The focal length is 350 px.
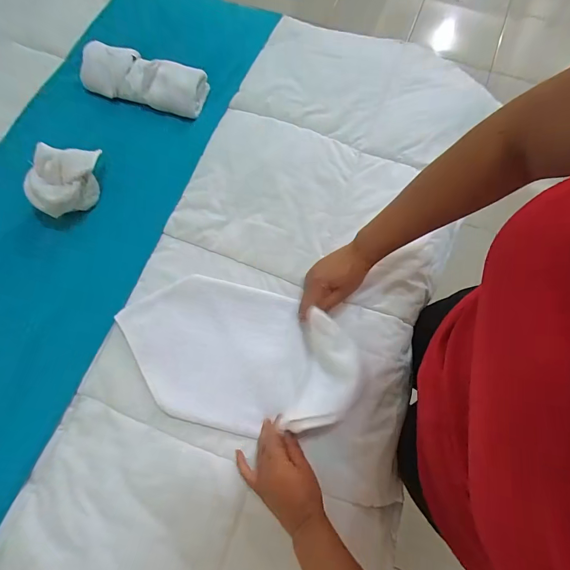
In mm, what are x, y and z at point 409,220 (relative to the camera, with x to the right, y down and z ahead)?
(159, -83, 444)

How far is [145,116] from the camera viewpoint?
2.350 feet

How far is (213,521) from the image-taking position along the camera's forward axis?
467 mm

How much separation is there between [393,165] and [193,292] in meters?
0.41

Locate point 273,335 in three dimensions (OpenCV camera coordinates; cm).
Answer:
(-1.9, 7.9, 54.5)

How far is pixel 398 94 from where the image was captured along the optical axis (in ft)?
2.12

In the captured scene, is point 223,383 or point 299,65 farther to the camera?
point 299,65

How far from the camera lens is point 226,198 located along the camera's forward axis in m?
0.60

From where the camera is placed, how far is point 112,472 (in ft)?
1.58

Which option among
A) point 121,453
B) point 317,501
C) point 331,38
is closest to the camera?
point 317,501

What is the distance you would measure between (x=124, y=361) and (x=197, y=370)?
11.9cm

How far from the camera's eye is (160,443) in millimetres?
496

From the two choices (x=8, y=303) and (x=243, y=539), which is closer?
(x=243, y=539)

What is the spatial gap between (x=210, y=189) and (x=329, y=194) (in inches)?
8.14

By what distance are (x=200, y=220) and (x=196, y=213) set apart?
1.6cm

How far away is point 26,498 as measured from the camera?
0.48 meters

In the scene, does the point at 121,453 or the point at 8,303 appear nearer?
the point at 121,453

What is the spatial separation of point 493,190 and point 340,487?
42.7 cm

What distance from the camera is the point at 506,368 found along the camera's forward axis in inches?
7.83

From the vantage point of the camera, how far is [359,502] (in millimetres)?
485

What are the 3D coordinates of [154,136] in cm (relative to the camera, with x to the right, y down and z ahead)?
(-28.1, -32.0, 74.8)

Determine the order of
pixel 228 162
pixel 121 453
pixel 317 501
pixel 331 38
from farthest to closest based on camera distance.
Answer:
pixel 331 38 → pixel 228 162 → pixel 121 453 → pixel 317 501

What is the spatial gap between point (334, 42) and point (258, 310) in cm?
55.6
